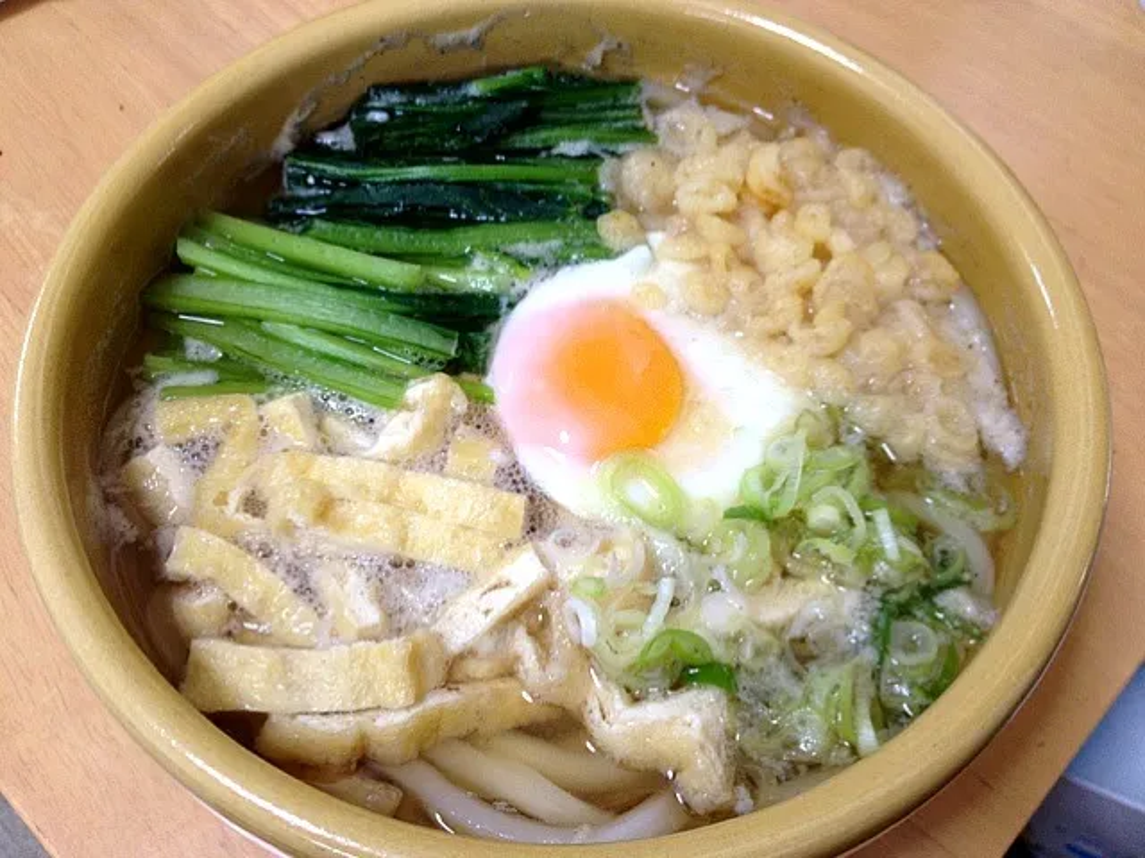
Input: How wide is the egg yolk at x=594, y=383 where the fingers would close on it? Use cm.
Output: About 4.0 cm.
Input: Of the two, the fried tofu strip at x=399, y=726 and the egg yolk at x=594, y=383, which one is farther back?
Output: The egg yolk.
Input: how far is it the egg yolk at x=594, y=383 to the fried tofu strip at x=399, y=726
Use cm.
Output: About 9.0 cm.
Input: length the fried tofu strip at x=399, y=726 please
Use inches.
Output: About 2.2 in.
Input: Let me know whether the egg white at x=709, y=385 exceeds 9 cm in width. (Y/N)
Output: N.
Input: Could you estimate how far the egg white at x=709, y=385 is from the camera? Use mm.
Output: About 338 mm.
